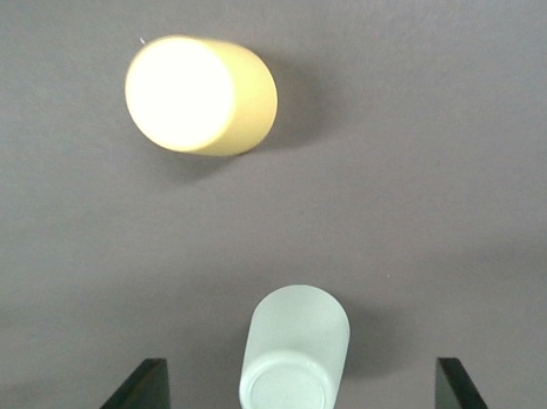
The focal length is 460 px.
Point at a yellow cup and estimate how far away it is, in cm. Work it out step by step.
Location: (197, 95)
Opposite edges: (194, 153), (207, 38)
Span in the image = √((207 - 194)² + (153 - 38)²) = 116 px
Physical span ≈ 5.9 cm
Depth = focal length · physical span / span in the image = 460 · 5.9 / 116 = 23.4 cm
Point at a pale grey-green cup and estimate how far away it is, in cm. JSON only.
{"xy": [293, 360], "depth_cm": 24.7}
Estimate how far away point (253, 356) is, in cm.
26.1
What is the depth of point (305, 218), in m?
0.33
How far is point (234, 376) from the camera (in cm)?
35.4
